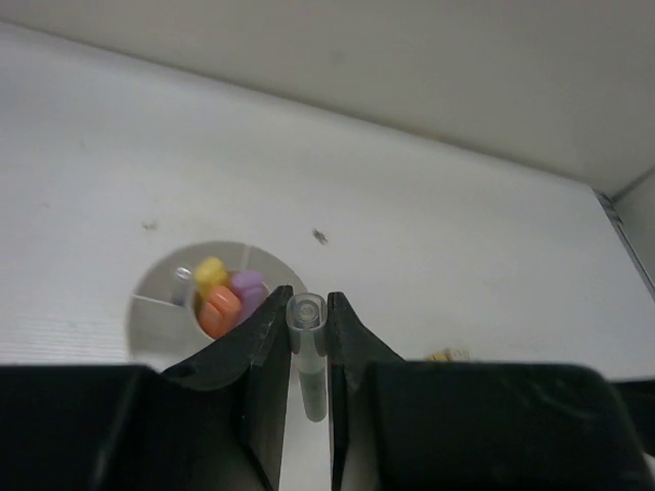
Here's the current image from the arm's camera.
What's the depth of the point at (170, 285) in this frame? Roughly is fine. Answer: approximately 32 centimetres
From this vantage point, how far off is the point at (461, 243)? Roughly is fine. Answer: approximately 59 centimetres
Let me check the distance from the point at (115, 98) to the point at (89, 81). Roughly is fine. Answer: approximately 4 centimetres
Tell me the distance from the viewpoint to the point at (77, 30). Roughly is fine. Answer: approximately 54 centimetres
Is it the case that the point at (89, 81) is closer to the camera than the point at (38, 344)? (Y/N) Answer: N
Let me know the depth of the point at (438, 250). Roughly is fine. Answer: approximately 57 centimetres
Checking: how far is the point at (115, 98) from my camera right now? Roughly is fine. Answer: approximately 51 centimetres
